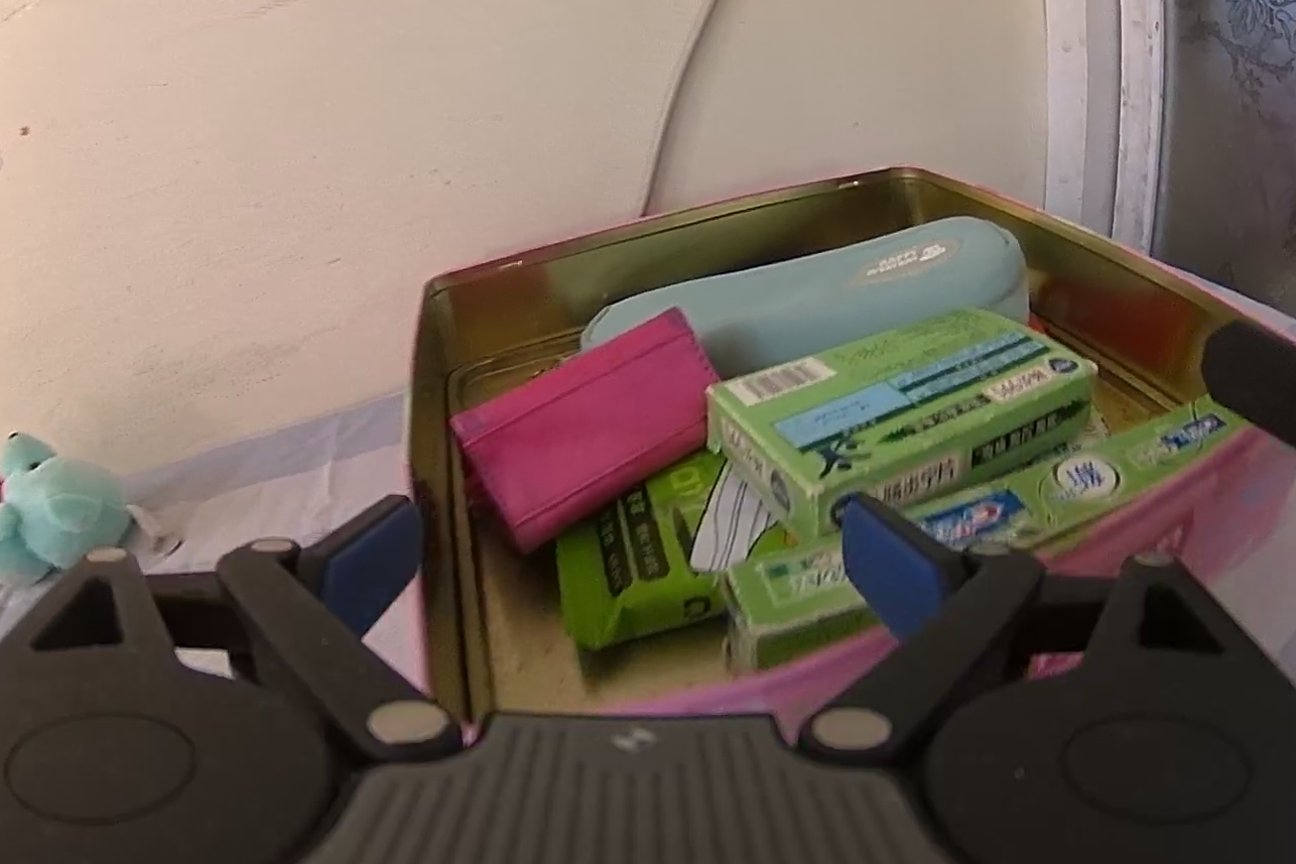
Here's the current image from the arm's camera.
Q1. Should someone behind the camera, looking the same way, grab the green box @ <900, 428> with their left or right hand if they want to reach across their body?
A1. left

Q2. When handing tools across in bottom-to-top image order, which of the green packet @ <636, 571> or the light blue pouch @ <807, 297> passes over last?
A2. the light blue pouch

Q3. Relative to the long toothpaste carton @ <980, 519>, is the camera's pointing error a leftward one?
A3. yes

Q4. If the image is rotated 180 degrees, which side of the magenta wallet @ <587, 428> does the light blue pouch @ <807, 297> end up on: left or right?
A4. left

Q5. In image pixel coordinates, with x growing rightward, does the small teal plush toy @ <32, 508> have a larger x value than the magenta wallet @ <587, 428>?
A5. no

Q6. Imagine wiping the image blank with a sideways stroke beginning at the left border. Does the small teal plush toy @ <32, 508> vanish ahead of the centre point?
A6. yes

